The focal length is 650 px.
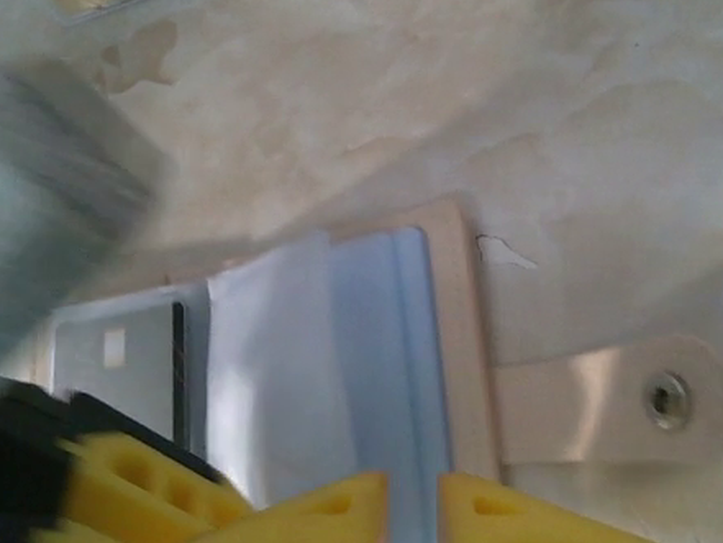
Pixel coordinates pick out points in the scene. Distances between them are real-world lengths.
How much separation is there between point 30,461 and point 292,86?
128 millimetres

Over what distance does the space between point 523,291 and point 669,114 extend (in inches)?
2.04

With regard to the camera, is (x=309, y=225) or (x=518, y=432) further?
(x=309, y=225)

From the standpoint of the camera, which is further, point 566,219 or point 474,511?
point 566,219

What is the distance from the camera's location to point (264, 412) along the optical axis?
0.570ft

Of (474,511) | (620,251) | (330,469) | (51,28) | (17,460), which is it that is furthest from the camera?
(51,28)

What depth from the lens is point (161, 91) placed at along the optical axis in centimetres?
23.1

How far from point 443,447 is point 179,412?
0.265 feet

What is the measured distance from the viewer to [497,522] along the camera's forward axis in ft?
0.241

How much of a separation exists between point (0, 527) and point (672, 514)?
0.395 feet

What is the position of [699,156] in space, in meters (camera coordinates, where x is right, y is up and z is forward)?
(0.074, 0.025, 0.135)

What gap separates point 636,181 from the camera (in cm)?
14.1

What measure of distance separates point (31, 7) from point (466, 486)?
291 mm

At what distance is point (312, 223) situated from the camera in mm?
186

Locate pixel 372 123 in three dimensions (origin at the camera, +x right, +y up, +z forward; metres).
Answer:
(0.003, 0.042, 0.181)

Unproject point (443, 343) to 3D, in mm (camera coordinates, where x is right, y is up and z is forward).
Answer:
(20, -18, 158)

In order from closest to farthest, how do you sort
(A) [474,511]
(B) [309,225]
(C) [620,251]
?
(A) [474,511] < (C) [620,251] < (B) [309,225]

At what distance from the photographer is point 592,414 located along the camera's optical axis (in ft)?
0.449

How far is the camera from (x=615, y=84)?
5.81 inches

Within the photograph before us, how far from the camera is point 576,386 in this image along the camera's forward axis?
0.140 meters

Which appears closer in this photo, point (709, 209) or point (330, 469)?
point (709, 209)

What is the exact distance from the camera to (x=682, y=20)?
0.466 feet

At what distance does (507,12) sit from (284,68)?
72mm
